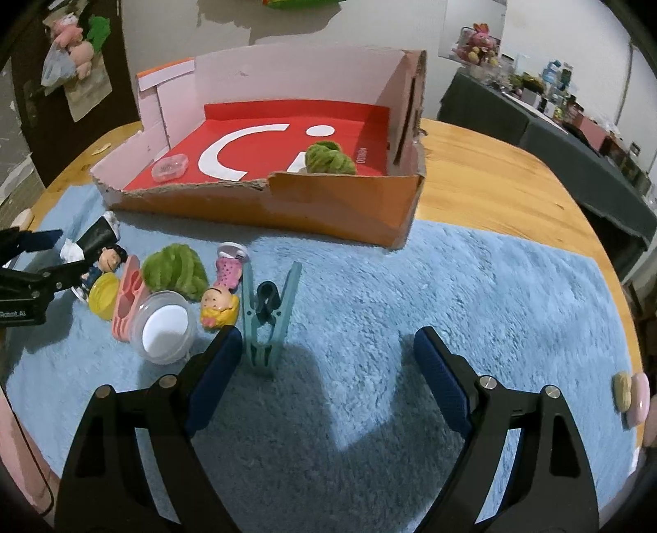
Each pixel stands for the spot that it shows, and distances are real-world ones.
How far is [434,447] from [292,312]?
0.319ft

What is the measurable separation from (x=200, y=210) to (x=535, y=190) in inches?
13.99

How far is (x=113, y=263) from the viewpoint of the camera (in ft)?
0.442

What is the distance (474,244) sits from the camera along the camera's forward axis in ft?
0.517

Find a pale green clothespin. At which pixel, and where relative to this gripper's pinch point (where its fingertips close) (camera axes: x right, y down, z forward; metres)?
[266,312], offset (-0.031, -0.014, -0.005)

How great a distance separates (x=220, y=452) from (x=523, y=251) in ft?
0.768

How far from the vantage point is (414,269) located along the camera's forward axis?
0.144 meters

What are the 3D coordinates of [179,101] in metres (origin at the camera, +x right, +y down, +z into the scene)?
(-0.176, -0.201, 0.219)

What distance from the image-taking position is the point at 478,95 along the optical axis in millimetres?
611

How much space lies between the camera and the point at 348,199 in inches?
5.00

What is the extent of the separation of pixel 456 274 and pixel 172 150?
319 mm

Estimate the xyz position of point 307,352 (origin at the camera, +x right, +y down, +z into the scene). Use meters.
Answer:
(-0.009, 0.040, 0.114)

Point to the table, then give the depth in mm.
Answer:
(492, 180), 225 mm

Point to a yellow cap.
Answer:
[104,295]

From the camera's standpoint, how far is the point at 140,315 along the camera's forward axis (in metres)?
0.114

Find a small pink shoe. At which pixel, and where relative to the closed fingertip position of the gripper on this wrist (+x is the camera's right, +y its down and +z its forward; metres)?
(228, 267), offset (-0.054, -0.037, 0.003)

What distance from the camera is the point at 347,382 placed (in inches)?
4.18

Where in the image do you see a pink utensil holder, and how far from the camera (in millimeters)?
(129, 295), 120 millimeters

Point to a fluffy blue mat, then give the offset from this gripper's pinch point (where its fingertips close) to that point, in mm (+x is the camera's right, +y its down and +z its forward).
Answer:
[410, 295], offset (45, -21, 4)

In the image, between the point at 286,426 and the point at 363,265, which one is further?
the point at 363,265

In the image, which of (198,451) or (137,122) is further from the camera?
(137,122)

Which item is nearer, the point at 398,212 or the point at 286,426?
the point at 286,426

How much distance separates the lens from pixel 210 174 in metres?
0.206
